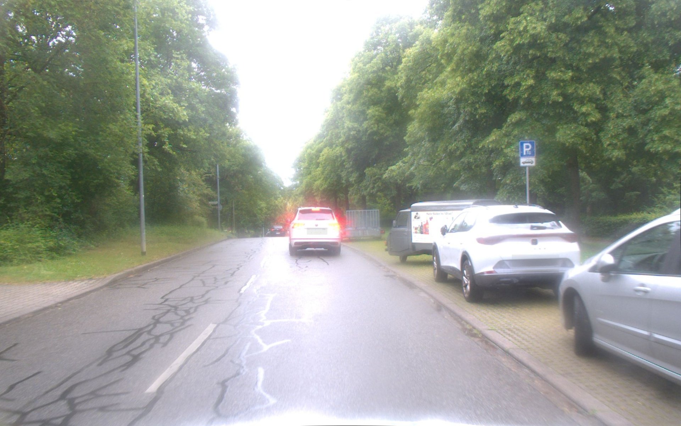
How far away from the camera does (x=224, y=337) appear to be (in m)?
7.00

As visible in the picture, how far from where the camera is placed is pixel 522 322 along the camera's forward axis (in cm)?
763

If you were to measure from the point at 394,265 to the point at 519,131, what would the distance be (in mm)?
5188

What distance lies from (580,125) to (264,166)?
5309 centimetres

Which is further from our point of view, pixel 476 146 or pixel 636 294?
pixel 476 146

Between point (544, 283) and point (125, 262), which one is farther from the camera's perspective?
point (125, 262)

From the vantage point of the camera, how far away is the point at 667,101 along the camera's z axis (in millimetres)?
15240

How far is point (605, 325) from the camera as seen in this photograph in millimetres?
5568

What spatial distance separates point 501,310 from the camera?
8446mm

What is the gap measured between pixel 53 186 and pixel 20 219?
4.21 feet

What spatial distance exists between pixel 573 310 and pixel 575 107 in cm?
1152

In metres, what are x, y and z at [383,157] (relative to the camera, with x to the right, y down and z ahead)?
(2.76, -3.66, 42.09)

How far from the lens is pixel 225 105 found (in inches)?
1218

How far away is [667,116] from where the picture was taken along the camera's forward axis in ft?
50.1

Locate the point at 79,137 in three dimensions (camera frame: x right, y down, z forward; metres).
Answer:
(-8.96, -2.30, 19.30)

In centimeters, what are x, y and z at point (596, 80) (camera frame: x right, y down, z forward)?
(721, -354, 1649)

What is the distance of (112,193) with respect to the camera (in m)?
20.6

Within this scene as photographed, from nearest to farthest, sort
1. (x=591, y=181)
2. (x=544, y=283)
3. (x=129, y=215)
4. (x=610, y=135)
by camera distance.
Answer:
(x=544, y=283) < (x=610, y=135) < (x=129, y=215) < (x=591, y=181)

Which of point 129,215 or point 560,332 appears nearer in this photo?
point 560,332

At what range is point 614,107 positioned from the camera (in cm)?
1621

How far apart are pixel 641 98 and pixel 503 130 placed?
3756 mm

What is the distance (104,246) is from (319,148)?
36.0m

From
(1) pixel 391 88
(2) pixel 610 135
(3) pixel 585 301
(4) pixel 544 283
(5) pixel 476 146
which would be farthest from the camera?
(1) pixel 391 88
